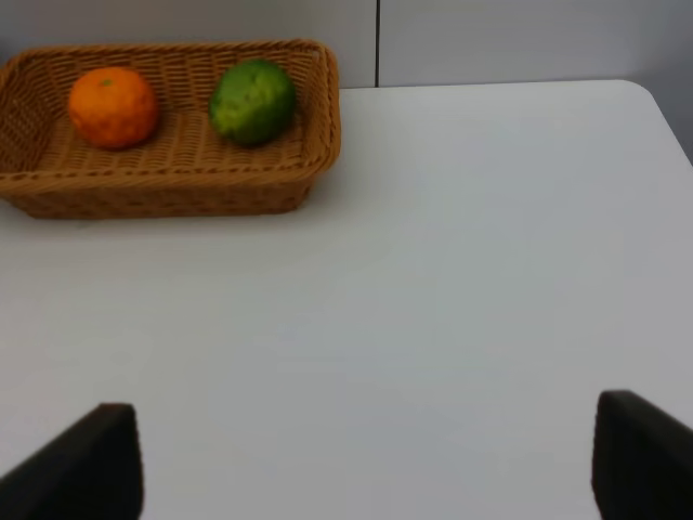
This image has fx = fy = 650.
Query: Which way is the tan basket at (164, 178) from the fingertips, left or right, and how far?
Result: 0.136 metres to the left to line up with the tan basket at (164, 178).
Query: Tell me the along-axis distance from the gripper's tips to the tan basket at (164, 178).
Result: Something like 0.371 metres.
